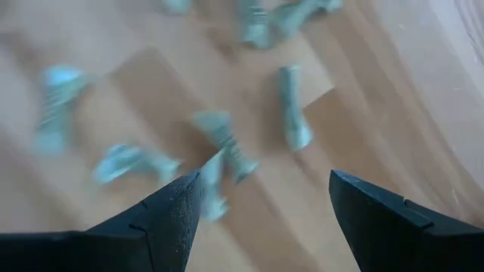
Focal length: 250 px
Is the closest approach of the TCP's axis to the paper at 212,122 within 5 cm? yes
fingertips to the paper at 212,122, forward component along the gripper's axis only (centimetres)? 7.8 cm
